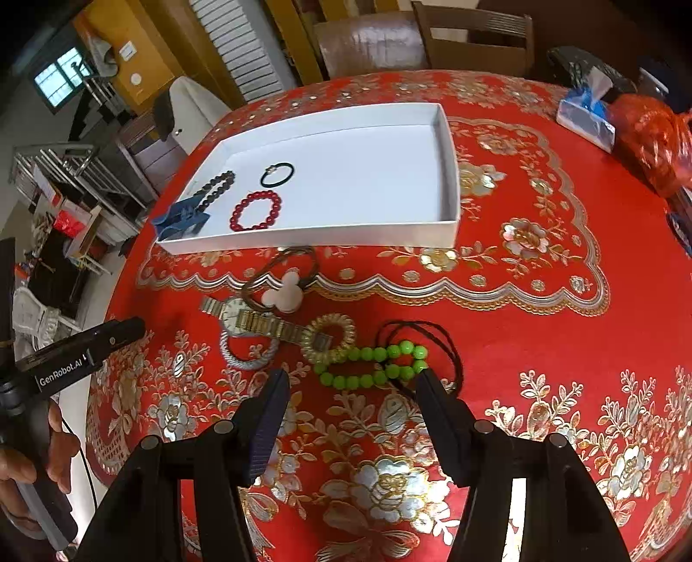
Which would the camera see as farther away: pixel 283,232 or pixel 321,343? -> pixel 283,232
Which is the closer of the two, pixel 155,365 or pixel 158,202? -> pixel 155,365
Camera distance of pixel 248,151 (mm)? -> 347
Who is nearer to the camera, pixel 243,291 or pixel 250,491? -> pixel 250,491
